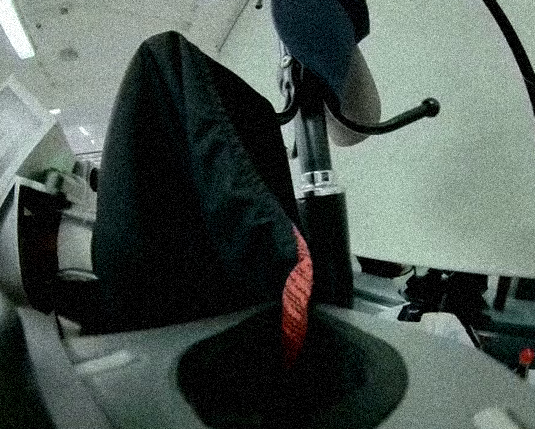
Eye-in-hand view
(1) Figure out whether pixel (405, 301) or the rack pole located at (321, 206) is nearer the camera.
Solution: The rack pole located at (321, 206)
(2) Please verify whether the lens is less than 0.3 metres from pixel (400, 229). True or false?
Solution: False
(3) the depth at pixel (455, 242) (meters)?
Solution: Approximately 0.28 metres
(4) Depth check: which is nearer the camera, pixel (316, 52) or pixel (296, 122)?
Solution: Pixel (316, 52)
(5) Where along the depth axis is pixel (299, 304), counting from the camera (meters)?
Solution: Approximately 0.09 metres
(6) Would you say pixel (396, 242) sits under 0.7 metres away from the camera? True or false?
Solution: True
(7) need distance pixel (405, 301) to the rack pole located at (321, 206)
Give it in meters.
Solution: Approximately 0.84 metres
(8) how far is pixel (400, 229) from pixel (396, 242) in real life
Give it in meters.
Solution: Approximately 0.04 metres
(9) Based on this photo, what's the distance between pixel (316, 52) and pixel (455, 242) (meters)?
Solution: Approximately 0.47 metres
